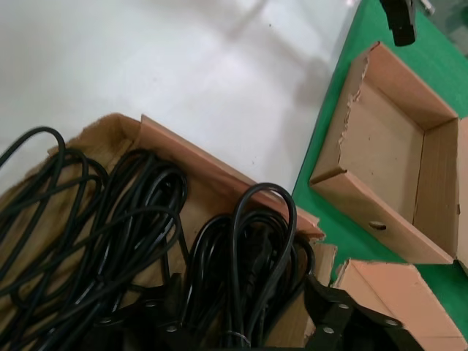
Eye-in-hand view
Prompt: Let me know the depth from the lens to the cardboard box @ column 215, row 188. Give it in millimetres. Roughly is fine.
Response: approx. 264 mm

